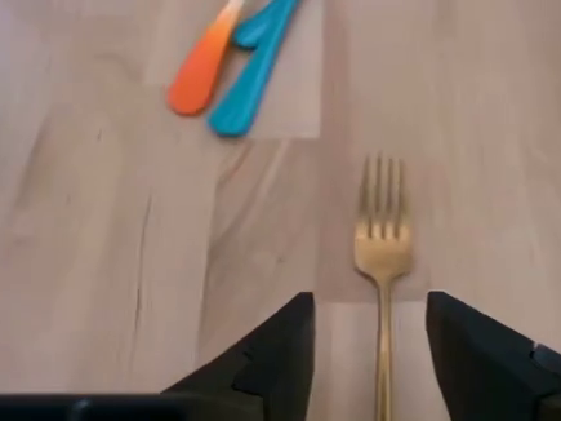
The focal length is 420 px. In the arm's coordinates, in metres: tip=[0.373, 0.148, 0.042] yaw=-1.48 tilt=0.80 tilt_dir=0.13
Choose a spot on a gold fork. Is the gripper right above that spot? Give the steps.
Gold fork: at (382, 224)
Spot straight below the gripper: (370, 344)
Gap right in the picture: about 0.006 m
Gap up in the picture: about 0.050 m
Picture right, in the arm's axes = (cos(yaw), sin(yaw)) = (cos(-1.48), sin(-1.48)) = (0.091, -0.996)
Picture up, in the arm's axes = (-sin(yaw), cos(yaw)) = (0.996, 0.091)
Move = gap right * picture right + gap up * picture up = 0.006 * (0.091, -0.996) + 0.050 * (0.996, 0.091) = (0.050, -0.001) m
New position = tip + move = (0.373, 0.148) + (0.050, -0.001) = (0.423, 0.147) m
Distance to move = sqrt(0.050^2 + (-0.001)^2) = 0.050 m
Lined up (within 0.02 m)? 0.050 >= 0.02, so no
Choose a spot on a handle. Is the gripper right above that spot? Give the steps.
Handle: at (384, 288)
Spot straight below the gripper: (370, 344)
Gap right in the picture: about 0.006 m
Gap up in the picture: about 0.022 m
Picture right, in the arm's axes = (cos(yaw), sin(yaw)) = (cos(-1.48), sin(-1.48)) = (0.091, -0.996)
Picture up, in the arm's axes = (-sin(yaw), cos(yaw)) = (0.996, 0.091)
Move = gap right * picture right + gap up * picture up = 0.006 * (0.091, -0.996) + 0.022 * (0.996, 0.091) = (0.022, -0.004) m
New position = tip + move = (0.373, 0.148) + (0.022, -0.004) = (0.395, 0.144) m
Distance to move = sqrt(0.022^2 + (-0.004)^2) = 0.022 m
Lined up (within 0.02 m)? 0.022 >= 0.02, so no
